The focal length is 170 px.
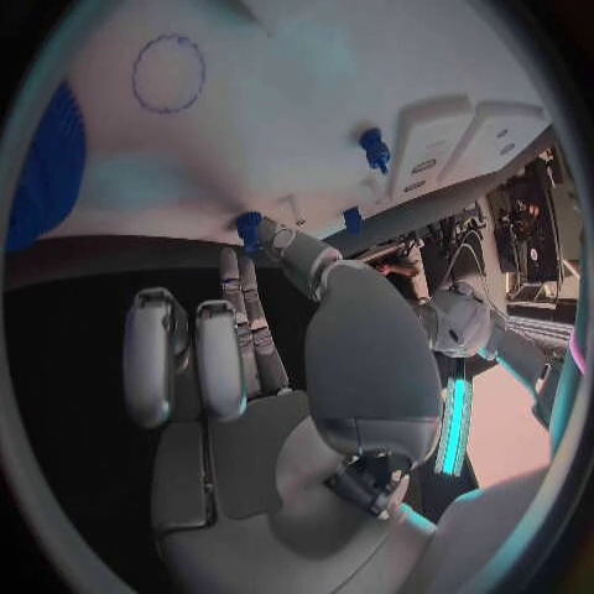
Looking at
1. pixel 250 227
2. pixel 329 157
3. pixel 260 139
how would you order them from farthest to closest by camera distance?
pixel 250 227
pixel 329 157
pixel 260 139

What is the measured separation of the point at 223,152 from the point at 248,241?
6.4 cm

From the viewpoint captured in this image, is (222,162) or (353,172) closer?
(222,162)

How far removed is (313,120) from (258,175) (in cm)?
4.0

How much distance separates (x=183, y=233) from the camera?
105 mm

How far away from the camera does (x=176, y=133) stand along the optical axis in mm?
42

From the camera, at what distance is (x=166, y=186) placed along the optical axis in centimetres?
6.1

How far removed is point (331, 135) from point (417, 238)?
4.550ft

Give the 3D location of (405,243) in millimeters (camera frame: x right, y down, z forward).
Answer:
(1020, -387, 1277)

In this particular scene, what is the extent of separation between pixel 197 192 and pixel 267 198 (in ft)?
0.166

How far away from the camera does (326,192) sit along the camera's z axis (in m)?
0.129

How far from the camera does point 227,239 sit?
14.5 centimetres

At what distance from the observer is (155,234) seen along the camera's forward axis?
3.47 inches

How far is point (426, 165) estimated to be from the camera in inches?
3.84

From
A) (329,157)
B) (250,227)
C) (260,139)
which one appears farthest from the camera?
(250,227)

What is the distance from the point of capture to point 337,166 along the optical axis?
3.89 inches

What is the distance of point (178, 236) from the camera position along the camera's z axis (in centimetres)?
10.6

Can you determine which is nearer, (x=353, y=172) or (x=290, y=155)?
(x=290, y=155)

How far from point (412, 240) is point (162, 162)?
152.0cm

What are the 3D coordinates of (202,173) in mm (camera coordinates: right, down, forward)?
(-45, -49, 67)

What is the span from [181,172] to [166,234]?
0.052 metres

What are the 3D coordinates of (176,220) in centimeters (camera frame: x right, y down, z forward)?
(-7.6, -3.9, 8.9)

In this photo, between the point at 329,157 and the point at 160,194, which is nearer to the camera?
the point at 160,194
